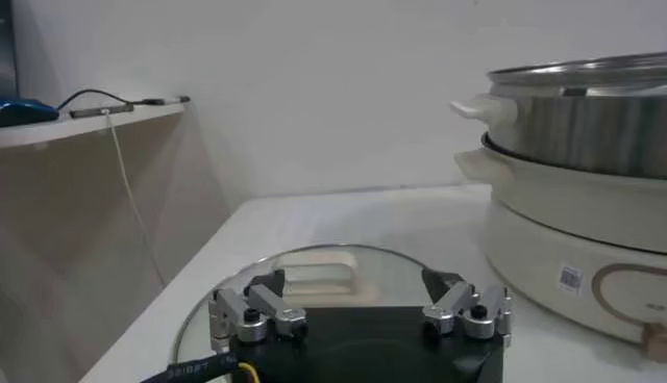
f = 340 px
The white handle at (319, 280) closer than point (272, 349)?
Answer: Nope.
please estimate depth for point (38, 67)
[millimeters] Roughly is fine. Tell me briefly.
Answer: 680 mm from the camera.
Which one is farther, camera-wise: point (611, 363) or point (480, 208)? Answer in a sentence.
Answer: The farther one is point (480, 208).
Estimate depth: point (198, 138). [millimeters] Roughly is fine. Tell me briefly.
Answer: Maybe 700 mm.
